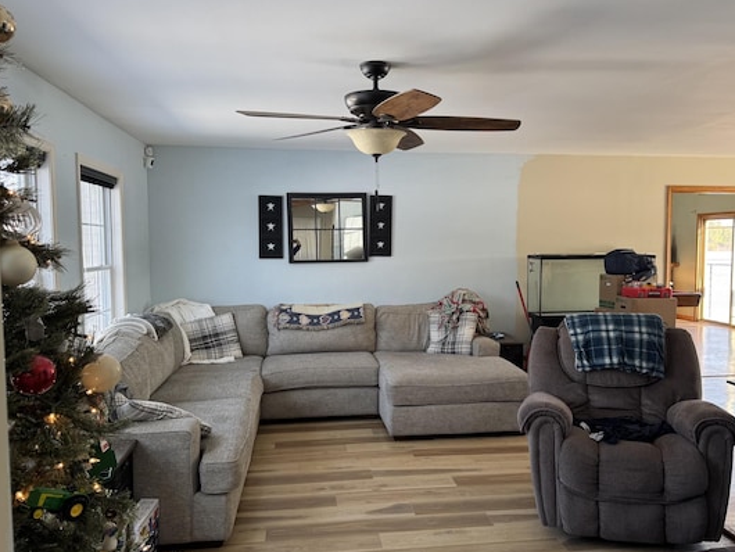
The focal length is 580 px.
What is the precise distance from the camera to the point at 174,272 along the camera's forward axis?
5523 mm

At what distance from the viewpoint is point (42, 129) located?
3115 millimetres

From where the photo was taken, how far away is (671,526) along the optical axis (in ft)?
8.40

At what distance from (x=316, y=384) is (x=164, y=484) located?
200 centimetres

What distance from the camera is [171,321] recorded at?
468cm

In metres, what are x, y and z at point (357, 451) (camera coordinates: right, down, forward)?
(-0.07, 1.21, 3.99)

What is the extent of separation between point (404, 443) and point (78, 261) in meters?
2.44

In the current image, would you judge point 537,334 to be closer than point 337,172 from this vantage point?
Yes

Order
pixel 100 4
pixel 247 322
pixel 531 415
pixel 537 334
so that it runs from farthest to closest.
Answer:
pixel 247 322 → pixel 537 334 → pixel 531 415 → pixel 100 4

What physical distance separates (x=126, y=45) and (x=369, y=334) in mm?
3276

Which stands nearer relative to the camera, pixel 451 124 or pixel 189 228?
pixel 451 124

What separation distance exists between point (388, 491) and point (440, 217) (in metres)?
3.13

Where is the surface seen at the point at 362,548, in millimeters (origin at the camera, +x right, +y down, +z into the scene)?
(-21, 1275, 2710)

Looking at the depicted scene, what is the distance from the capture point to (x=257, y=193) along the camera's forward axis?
559cm

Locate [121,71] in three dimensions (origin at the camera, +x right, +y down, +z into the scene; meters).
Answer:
(-1.25, -1.04, 3.04)

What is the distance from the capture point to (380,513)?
3.05 meters

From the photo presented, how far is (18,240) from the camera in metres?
1.29

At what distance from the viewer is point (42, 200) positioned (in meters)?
3.12

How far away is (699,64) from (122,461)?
331 centimetres

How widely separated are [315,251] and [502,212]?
193 cm

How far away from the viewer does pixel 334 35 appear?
8.16 ft

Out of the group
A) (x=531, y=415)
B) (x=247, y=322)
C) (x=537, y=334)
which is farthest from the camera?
(x=247, y=322)

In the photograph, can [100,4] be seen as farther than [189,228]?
No
